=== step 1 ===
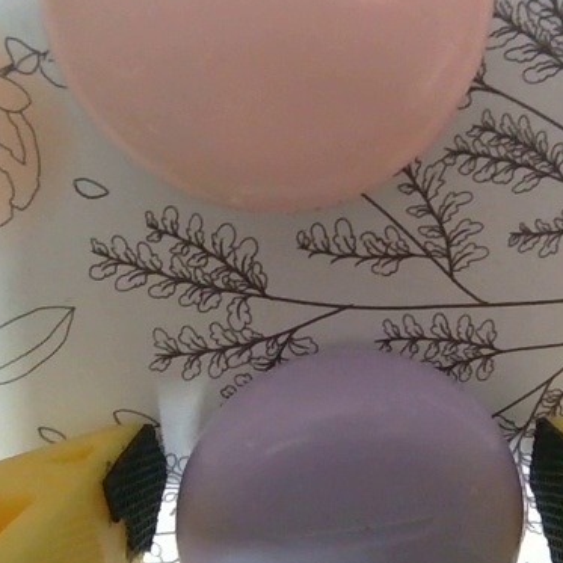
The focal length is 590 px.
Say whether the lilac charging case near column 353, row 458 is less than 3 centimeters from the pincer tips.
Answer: yep
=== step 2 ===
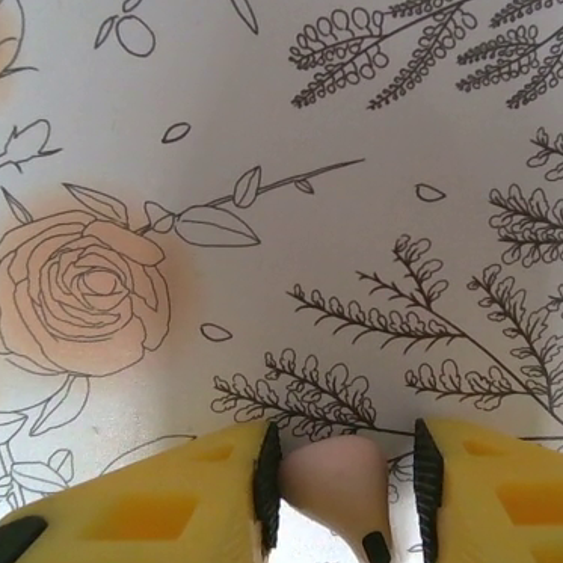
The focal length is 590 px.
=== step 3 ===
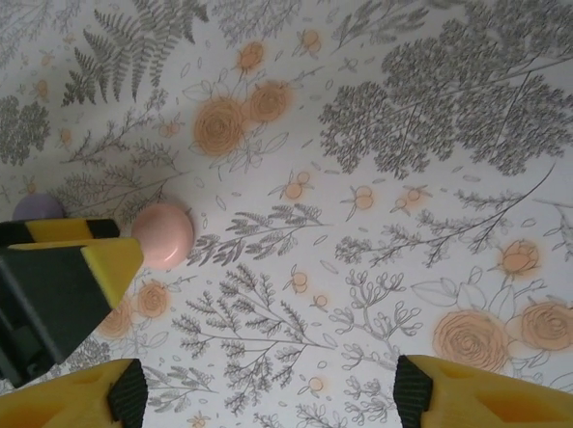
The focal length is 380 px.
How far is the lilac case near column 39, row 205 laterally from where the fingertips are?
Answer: 19.2 centimeters to the left
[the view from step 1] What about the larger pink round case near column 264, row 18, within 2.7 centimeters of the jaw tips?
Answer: nope
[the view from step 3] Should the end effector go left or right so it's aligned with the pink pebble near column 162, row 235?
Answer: left
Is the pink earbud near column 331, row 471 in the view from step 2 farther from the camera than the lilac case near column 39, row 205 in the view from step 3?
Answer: nope
